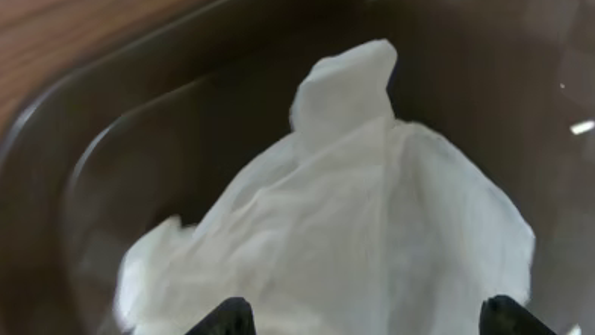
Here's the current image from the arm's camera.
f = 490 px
How far does the camera sit from the spot at pixel (x=365, y=76)? In cm, please. -> about 10.8 centimeters
In this picture, how far from the camera is the spot at pixel (x=591, y=105)? In cm, please. -> about 11.2 centimeters
Measure the straight-line distance from the spot at pixel (x=591, y=105) to the spot at pixel (x=174, y=225). In cm, please. -> about 10.5 centimeters
What depth does the camera see the spot at pixel (x=79, y=194) at? In cm, please. -> about 14.5 centimeters
Let me know the depth of the spot at pixel (x=174, y=225). In cm, please. -> about 12.3 centimeters
